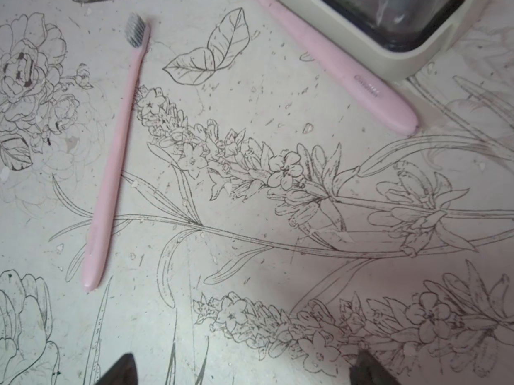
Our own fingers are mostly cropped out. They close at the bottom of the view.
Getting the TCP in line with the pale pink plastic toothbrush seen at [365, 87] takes 2.5 in to the right and 3.0 in up.
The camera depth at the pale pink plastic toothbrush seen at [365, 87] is 5.9 in.
